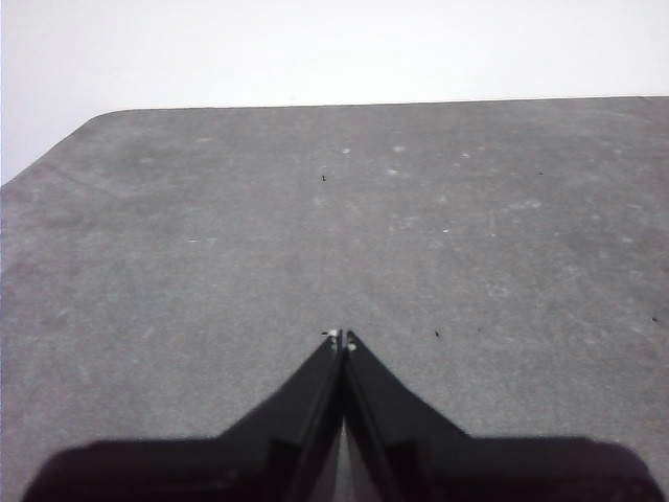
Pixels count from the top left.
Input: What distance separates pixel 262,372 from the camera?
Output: 28.4 centimetres
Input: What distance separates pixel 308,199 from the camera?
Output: 47.9 centimetres
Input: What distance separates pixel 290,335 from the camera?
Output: 31.1 centimetres
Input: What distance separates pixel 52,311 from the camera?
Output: 33.7 centimetres
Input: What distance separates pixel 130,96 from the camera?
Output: 73.9 centimetres
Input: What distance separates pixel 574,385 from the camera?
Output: 27.2 centimetres
